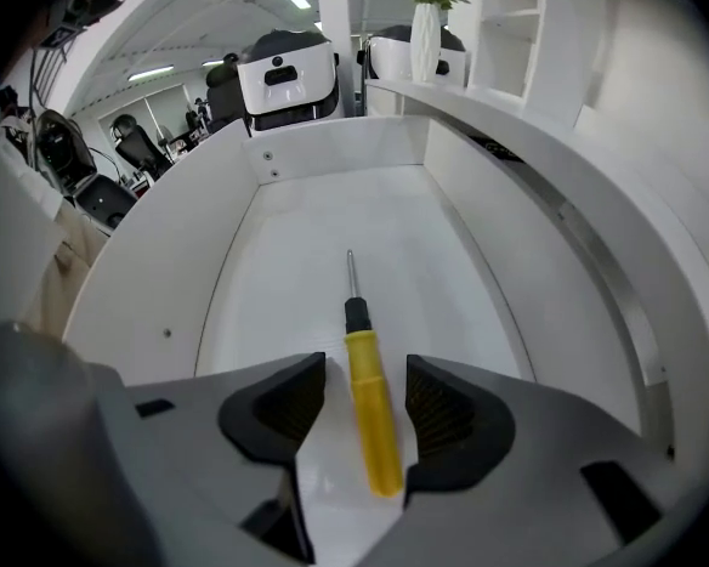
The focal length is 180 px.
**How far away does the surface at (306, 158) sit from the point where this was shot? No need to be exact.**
~24cm

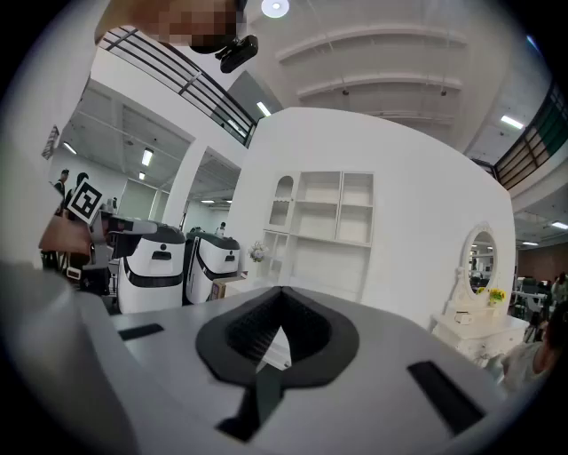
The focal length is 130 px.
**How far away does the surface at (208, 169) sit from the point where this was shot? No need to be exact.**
~288cm

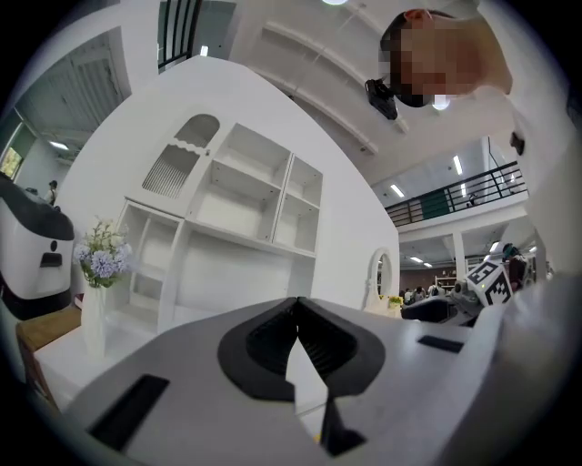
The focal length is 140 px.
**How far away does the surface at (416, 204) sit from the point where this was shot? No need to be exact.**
~351cm

